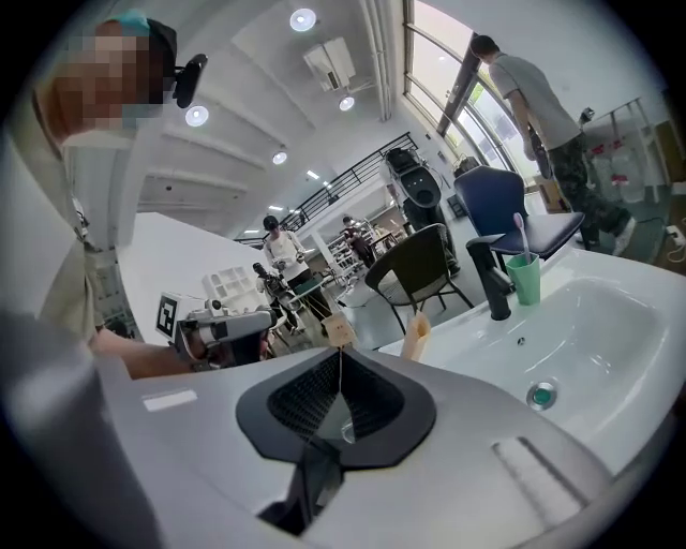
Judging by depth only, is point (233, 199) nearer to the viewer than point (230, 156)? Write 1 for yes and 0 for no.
0
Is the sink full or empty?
Empty
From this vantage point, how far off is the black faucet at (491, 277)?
0.7 feet.
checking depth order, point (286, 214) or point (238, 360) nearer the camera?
Point (238, 360).
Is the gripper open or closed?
The gripper looks open.
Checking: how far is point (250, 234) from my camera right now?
23.6 feet.
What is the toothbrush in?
The toothbrush is in the green cup.
